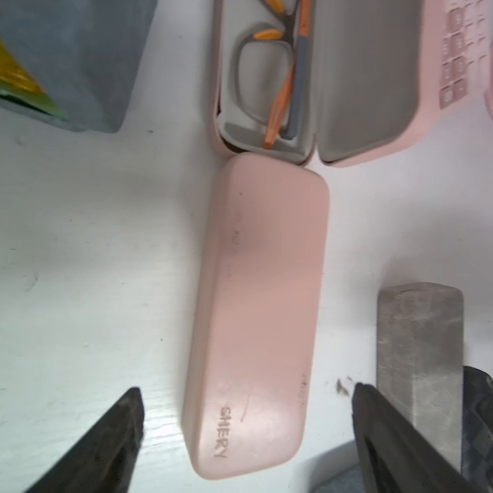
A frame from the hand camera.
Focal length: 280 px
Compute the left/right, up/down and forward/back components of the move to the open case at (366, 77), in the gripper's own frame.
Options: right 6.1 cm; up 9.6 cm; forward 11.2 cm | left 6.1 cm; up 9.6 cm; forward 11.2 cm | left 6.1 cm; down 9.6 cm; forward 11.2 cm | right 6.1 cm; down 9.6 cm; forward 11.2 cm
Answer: right 6.1 cm; up 9.6 cm; forward 11.2 cm
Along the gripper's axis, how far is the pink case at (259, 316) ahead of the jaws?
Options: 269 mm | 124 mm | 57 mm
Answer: 57 mm
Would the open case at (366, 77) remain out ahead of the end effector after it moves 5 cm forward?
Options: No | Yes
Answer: Yes
